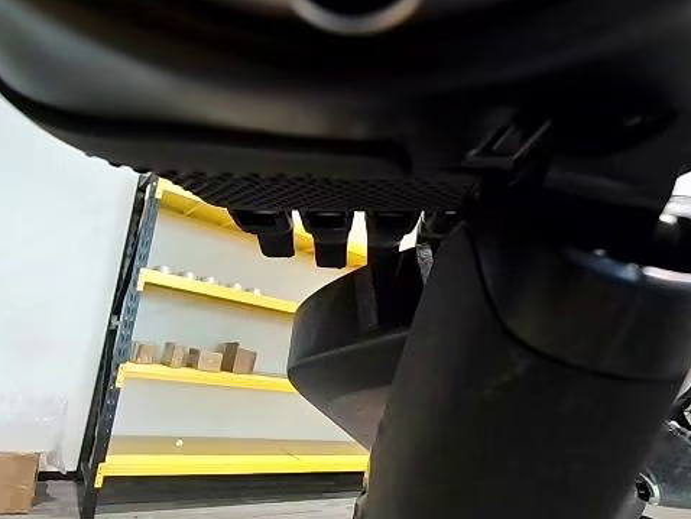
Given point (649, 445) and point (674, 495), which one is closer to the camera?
point (649, 445)

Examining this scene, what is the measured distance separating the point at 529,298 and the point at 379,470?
5.0 cm

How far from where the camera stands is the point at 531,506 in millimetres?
69

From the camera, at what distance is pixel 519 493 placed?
0.226 ft

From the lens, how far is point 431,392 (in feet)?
0.243

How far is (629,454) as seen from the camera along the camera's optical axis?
0.213 feet

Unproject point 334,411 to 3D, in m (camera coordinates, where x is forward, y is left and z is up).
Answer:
(0.170, 0.005, -0.060)

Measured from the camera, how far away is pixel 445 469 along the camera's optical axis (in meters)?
0.073

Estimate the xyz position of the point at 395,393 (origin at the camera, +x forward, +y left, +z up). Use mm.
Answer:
(85, -9, -27)

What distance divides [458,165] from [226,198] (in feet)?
0.137

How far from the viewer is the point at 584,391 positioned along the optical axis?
62mm

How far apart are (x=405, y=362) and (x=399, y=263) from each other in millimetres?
74

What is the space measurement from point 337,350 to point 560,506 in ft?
0.315

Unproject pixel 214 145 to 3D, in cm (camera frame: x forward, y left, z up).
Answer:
(6.3, 1.8, 1.6)

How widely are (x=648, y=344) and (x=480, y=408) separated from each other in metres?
0.025

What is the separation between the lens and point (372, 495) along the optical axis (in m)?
0.089

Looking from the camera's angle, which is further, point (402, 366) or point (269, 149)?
point (402, 366)

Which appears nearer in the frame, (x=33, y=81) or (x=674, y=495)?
(x=33, y=81)

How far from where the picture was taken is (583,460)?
0.215 ft

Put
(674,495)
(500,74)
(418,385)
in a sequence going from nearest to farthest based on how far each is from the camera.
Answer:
(500,74) → (418,385) → (674,495)

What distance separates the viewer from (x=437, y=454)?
0.073 m

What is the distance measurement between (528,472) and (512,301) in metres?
0.029

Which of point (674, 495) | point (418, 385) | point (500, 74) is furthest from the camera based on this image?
point (674, 495)
